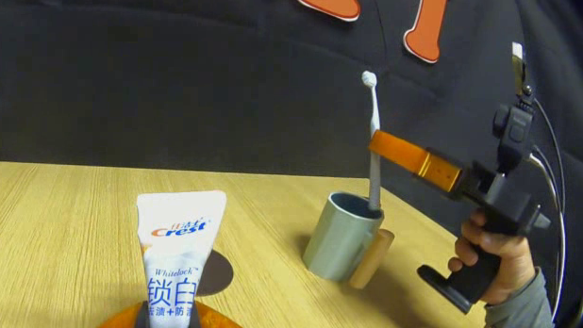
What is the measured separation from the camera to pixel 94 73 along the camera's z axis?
36.9 cm

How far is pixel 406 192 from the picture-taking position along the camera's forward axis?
0.856m

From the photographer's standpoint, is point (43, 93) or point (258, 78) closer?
point (43, 93)

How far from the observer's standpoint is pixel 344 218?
35.7 cm

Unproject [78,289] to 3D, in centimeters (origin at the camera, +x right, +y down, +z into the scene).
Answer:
(-18.7, 13.8, 20.6)

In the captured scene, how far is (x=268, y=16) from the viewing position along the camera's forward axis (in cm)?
46.4

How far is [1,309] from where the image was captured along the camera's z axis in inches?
5.40

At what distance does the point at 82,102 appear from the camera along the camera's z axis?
381 mm

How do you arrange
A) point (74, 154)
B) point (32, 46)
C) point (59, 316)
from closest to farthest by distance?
point (59, 316) → point (32, 46) → point (74, 154)

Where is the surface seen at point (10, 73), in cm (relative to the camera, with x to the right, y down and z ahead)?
(-40.3, -17.3, 29.0)

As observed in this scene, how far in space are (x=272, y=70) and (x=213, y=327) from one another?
1.617 ft

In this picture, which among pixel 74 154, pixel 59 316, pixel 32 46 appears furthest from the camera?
pixel 74 154

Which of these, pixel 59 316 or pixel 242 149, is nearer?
pixel 59 316

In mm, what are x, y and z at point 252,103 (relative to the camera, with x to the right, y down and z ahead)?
(-66, -123, 532)

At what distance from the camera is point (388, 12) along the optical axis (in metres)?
0.585

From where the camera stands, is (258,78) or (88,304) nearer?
(88,304)

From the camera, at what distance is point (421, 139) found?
772 millimetres

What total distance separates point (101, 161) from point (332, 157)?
477mm

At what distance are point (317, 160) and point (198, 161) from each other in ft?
0.853

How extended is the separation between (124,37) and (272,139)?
1.101ft

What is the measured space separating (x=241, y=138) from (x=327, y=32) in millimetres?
289

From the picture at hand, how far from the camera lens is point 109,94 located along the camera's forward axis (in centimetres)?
39.9

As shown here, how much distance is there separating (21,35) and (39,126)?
0.181 metres
